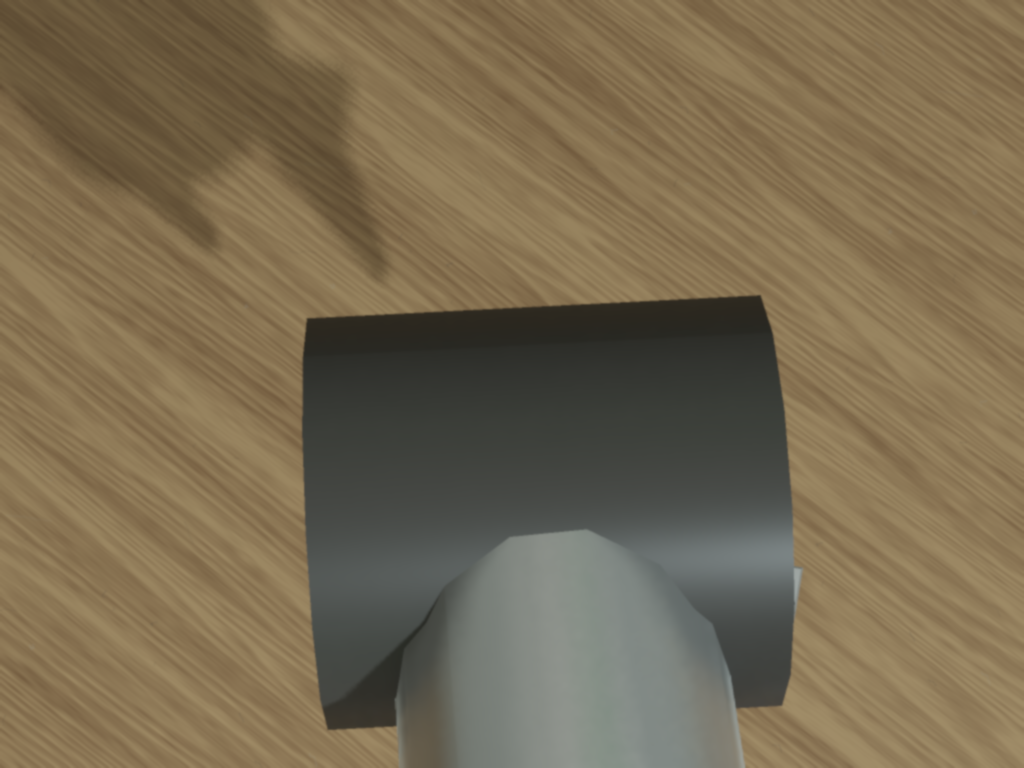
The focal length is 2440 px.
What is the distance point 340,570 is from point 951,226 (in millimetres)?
619

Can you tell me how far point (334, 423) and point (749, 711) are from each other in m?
0.56

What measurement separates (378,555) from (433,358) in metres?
0.03

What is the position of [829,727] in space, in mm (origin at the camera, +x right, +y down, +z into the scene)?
(117, 126, 895)

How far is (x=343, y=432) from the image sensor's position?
1.189 feet

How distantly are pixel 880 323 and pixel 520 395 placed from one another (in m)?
0.58

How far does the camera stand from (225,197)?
0.94 metres

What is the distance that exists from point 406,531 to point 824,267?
598mm

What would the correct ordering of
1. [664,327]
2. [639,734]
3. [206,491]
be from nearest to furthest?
[639,734], [664,327], [206,491]

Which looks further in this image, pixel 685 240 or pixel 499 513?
pixel 685 240

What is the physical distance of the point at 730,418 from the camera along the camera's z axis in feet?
1.19

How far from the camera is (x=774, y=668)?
371mm

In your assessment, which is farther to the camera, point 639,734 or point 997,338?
point 997,338

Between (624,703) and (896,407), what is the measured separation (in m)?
0.60

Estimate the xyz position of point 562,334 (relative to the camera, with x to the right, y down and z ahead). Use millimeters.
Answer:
(8, -8, 375)

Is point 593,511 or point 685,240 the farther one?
point 685,240

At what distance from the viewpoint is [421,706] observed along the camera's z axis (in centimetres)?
35.6

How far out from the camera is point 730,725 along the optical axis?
0.36m

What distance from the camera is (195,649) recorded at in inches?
35.50

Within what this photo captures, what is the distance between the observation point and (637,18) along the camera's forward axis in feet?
3.15

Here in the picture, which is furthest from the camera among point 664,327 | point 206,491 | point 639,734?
point 206,491

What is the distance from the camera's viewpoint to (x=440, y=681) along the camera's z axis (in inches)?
13.93

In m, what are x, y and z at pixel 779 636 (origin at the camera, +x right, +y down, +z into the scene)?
(0.040, 0.038, 0.367)
